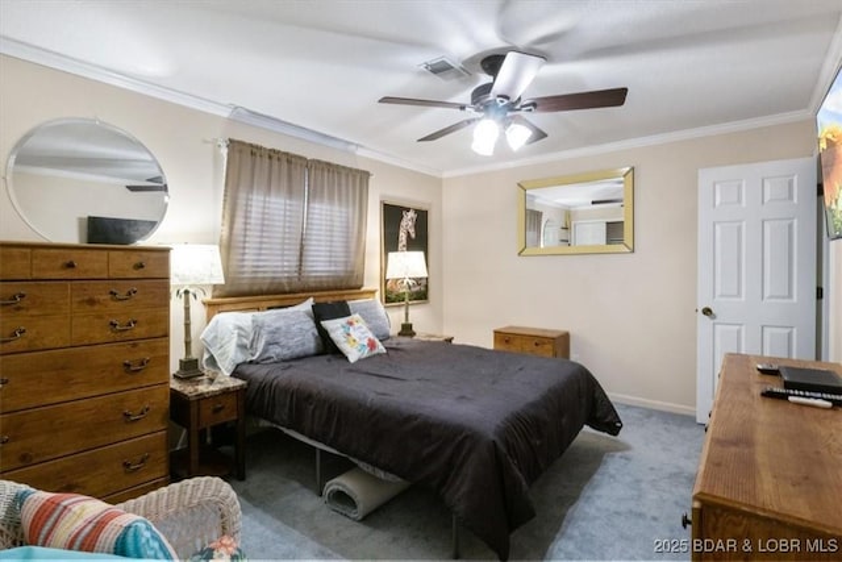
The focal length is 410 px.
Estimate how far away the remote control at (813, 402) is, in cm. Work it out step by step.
Edges: (787, 398), (833, 405)
Real size parallel to the image plane ≈ 15.5 cm
Apparent size = √((833 − 787)² + (405 − 398)²) = 47 px
Distance = focal length × real size / apparent size = 410 × 15.5 / 47 = 135.2 cm
